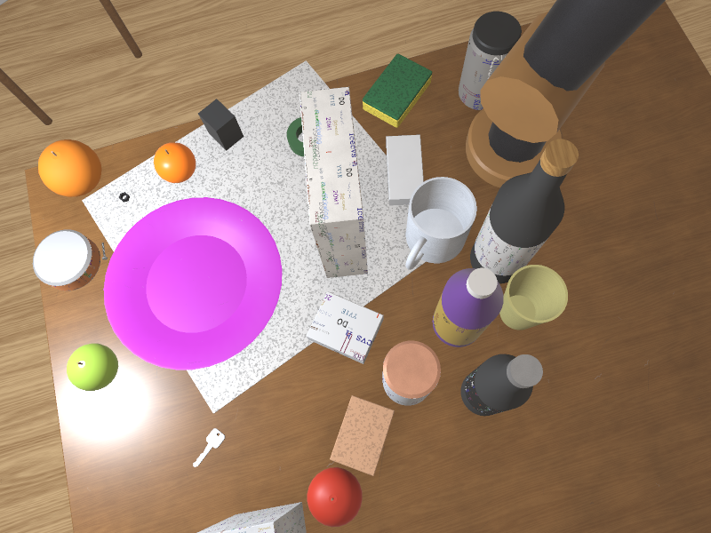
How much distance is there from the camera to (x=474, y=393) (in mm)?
644

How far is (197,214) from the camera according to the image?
2.697 ft

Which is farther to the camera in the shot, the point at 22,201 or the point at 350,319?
the point at 22,201

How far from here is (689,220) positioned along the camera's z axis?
80.2 cm

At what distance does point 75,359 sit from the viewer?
0.721 meters

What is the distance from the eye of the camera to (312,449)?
0.729m

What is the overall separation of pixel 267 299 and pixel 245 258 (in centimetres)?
7.4

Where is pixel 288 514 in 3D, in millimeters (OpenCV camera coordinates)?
(-72, 268, 601)

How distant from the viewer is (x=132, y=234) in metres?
0.811

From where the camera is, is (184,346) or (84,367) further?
(184,346)

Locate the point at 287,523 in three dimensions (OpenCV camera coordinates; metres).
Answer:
(-0.072, 0.271, 0.587)

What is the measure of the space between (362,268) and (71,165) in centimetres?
43.8

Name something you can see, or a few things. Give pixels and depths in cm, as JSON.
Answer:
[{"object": "box", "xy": [333, 181], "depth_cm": 61.8}, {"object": "bottle", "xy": [524, 213], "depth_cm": 58.9}, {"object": "cup", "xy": [533, 298], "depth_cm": 76.1}]

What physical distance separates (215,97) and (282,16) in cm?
38.9

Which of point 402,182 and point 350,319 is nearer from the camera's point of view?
point 350,319

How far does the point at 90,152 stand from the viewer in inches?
32.10

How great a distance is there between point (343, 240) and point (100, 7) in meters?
1.864

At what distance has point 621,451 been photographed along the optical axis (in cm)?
71.1
